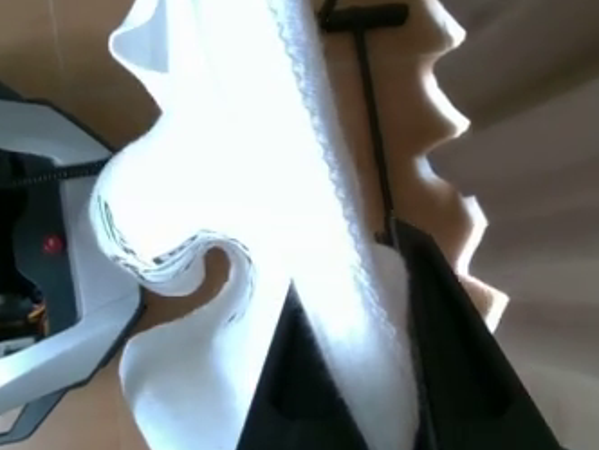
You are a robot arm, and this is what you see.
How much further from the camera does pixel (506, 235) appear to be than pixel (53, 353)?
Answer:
28.6 cm
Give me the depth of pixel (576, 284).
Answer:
96.1 cm
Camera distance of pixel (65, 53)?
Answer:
114.0 cm
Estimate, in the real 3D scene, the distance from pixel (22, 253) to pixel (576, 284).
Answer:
92.2 cm
